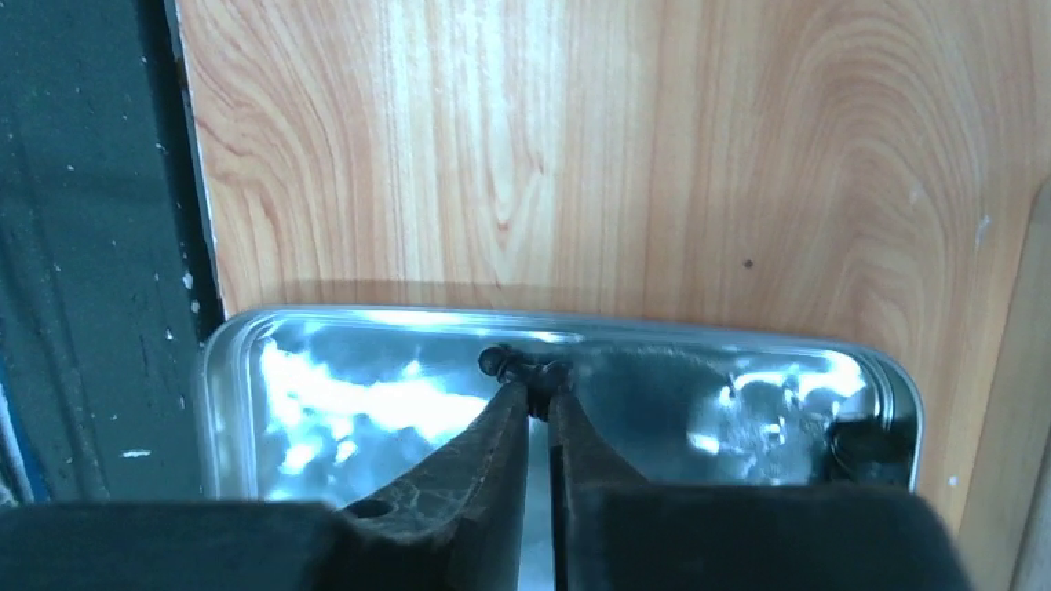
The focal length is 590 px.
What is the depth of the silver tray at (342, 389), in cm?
16.0
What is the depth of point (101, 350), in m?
0.171
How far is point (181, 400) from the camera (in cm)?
17.3
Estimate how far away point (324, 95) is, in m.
0.148
